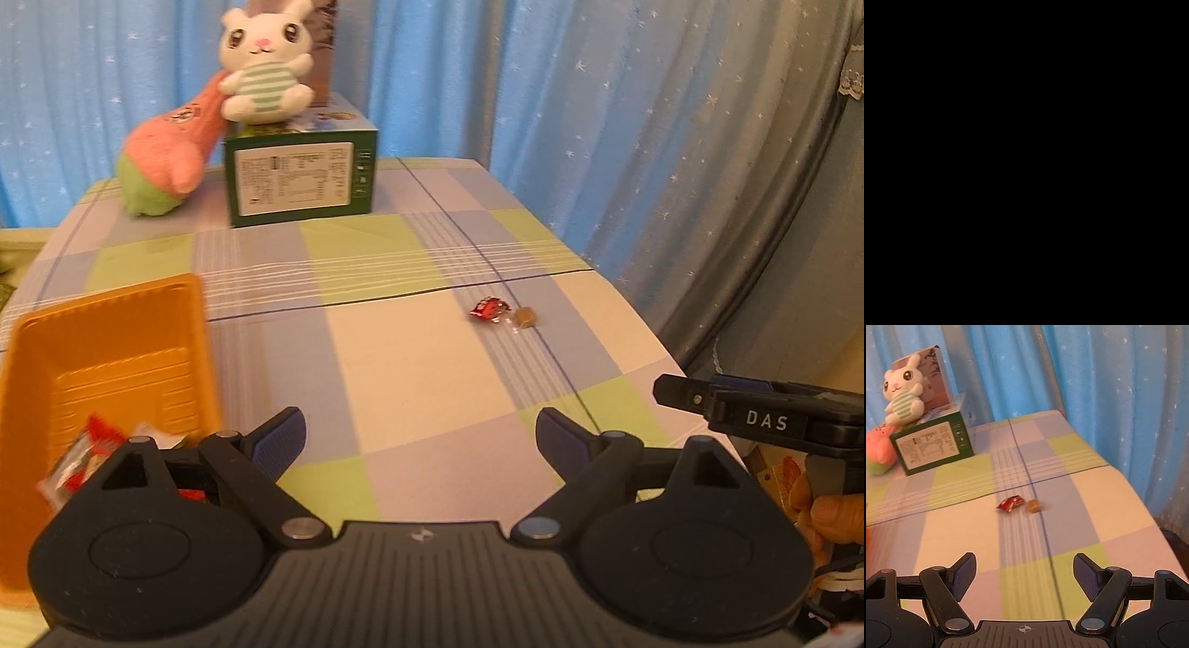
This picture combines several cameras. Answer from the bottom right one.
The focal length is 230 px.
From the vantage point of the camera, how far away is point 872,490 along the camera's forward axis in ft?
1.86

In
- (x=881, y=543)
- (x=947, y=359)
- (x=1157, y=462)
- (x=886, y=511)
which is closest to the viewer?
(x=881, y=543)

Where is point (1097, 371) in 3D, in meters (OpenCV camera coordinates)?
(0.251, -0.418, 0.732)

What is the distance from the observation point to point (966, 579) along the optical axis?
4.19 inches

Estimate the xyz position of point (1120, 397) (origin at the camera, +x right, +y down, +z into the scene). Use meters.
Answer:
(0.327, -0.319, 0.733)

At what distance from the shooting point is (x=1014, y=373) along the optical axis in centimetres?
80.1

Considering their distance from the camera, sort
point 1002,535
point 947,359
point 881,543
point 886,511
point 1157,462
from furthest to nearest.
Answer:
point 1157,462, point 947,359, point 886,511, point 881,543, point 1002,535

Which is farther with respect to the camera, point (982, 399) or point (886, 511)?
point (982, 399)

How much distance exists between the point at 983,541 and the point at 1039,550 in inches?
3.66

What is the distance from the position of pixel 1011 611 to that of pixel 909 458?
18.87 inches

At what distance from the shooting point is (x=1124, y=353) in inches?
24.79

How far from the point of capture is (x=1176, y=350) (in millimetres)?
593

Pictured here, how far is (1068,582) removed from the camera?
0.28m

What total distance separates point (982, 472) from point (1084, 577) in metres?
0.44

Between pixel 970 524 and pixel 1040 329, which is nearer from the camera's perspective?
pixel 970 524

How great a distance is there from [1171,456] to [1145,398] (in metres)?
0.31

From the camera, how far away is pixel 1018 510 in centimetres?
40.1

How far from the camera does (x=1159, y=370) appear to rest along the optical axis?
671 millimetres

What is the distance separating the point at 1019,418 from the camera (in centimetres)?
76.9

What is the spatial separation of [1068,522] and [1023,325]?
66.4cm

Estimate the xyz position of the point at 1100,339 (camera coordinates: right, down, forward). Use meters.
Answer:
(0.249, -0.504, 0.644)

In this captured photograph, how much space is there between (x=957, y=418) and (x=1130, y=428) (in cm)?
62.1

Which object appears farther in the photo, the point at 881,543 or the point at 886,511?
the point at 886,511
